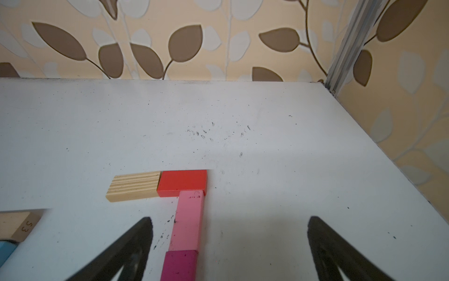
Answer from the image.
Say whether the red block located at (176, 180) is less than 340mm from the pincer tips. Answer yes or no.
yes

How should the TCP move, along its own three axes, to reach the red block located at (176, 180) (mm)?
Move 71mm left, 58mm down and 106mm forward.

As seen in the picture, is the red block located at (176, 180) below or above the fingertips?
In the picture, the red block located at (176, 180) is above the fingertips.

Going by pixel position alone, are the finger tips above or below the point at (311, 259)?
In the image, the finger tips are above the point at (311, 259).

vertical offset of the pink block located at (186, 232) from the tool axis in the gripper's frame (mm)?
Just 74mm down.

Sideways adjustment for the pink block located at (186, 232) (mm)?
Roughly 45mm left.

